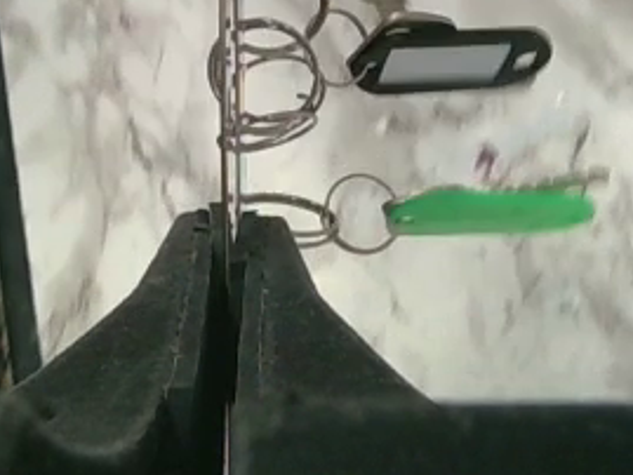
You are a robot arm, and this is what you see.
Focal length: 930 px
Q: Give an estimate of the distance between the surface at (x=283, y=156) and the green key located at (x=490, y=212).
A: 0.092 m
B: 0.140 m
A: A
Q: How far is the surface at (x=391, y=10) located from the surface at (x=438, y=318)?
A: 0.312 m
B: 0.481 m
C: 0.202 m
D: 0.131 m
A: D
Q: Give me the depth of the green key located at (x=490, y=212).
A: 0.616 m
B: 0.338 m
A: B
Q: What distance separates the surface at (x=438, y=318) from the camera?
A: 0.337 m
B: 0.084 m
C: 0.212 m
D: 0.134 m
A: A
